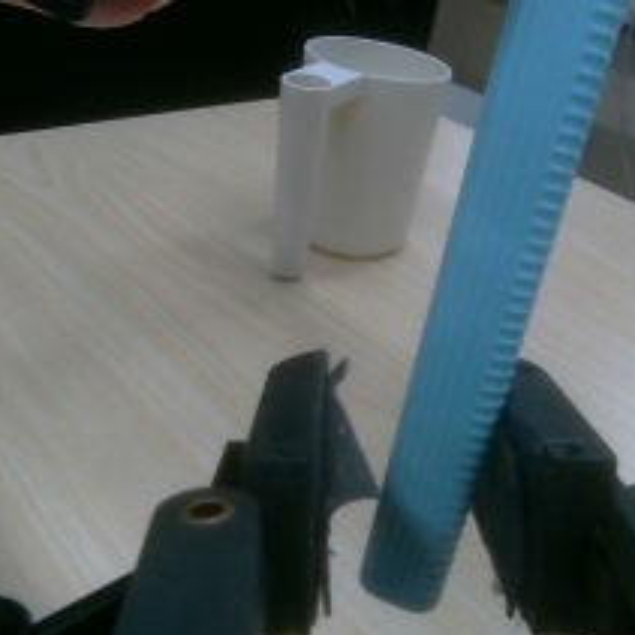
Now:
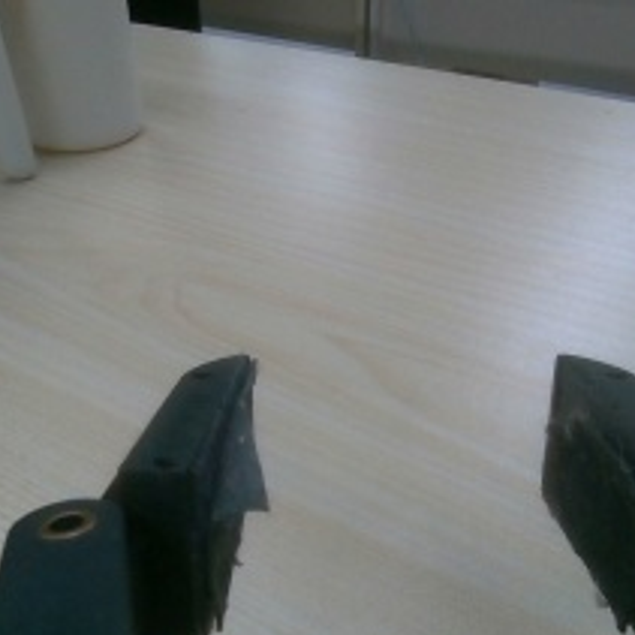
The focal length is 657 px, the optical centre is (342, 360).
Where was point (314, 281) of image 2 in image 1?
hidden
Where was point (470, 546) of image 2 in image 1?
out of view
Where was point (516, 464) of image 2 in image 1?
out of view
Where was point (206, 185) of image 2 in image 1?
hidden
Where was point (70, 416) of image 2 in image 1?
[332, 630]
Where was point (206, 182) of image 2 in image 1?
hidden
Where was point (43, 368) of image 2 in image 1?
hidden
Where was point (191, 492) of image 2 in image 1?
on the gripper
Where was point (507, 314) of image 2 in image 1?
out of view
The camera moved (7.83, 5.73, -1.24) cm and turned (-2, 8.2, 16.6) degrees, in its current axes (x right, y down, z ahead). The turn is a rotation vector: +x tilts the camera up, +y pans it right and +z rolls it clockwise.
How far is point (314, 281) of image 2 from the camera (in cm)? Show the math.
Same point in image 1: hidden, so can't triangulate
Depth by eye ≈ 27.0 cm
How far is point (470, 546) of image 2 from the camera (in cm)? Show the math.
Same point in image 1: out of view, so can't triangulate
Depth by eye ≈ 17.3 cm
